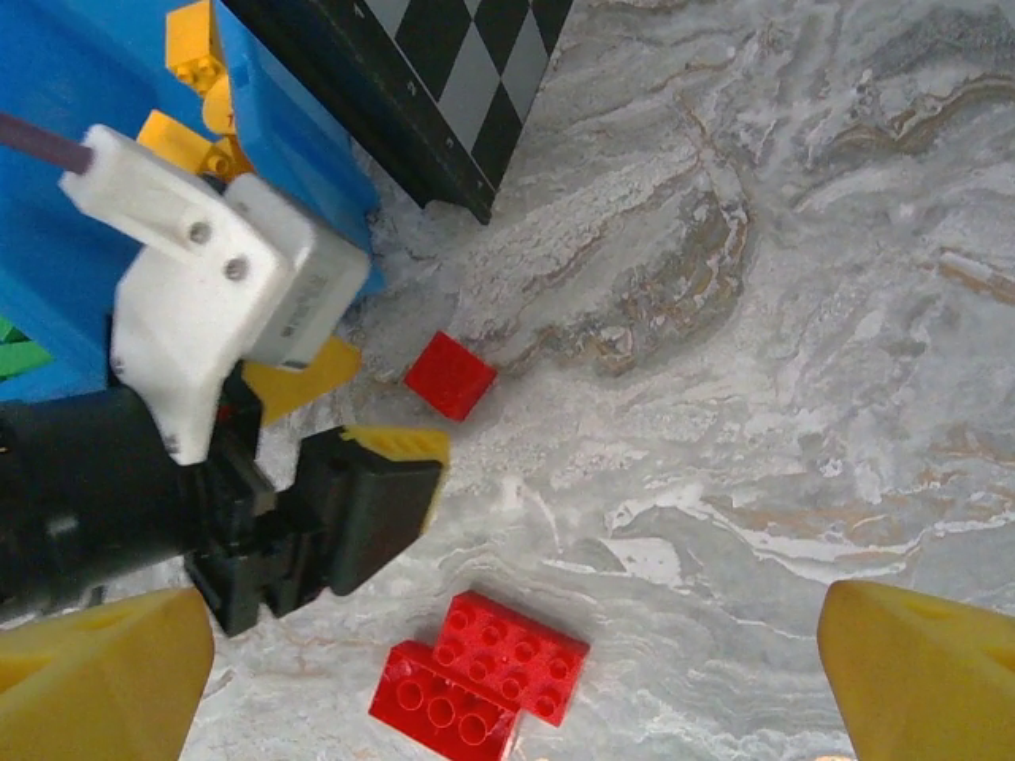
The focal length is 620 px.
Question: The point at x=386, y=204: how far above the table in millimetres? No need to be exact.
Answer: about 0 mm

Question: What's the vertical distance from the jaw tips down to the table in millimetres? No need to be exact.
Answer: about 198 mm

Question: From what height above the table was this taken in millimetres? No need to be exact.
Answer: about 293 mm

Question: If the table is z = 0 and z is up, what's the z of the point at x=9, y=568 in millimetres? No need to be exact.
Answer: about 180 mm

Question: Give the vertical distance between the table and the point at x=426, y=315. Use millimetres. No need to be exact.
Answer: about 0 mm

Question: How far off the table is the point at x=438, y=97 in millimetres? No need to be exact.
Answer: about 83 mm

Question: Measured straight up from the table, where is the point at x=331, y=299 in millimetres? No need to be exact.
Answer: about 145 mm

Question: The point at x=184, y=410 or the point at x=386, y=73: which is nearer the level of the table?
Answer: the point at x=386, y=73

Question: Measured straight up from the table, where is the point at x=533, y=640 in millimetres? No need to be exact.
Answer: about 19 mm

